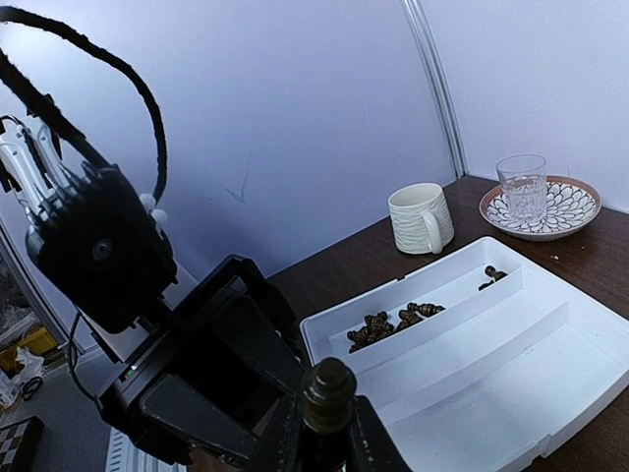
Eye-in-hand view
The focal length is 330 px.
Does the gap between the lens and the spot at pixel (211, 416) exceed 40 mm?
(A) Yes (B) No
(A)
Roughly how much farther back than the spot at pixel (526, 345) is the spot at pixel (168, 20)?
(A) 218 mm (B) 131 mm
(A)
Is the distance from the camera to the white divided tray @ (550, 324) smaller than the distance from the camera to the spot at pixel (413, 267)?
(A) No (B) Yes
(B)
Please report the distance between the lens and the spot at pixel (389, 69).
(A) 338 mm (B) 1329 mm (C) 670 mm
(C)
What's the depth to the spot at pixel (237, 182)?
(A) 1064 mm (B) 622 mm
(B)
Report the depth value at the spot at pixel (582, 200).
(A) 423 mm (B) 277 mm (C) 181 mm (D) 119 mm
(A)
